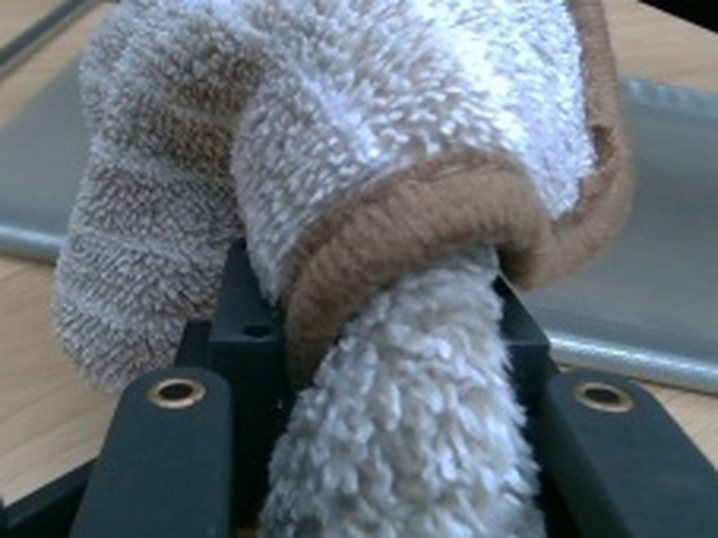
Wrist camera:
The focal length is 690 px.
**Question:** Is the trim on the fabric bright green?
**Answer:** No, the trim on the fabric is brown.

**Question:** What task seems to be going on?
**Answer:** The gripper seems to be picking up or moving a cloth above a wooden surface.

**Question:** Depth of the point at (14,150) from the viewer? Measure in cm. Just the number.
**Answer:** 27

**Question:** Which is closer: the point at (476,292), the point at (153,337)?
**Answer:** point at (476,292)

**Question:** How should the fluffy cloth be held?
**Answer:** Pinch a fold firmly between the jaws.

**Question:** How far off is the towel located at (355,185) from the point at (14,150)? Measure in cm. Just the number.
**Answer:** 24

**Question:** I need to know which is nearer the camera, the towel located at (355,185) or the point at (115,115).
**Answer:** towel located at (355,185)

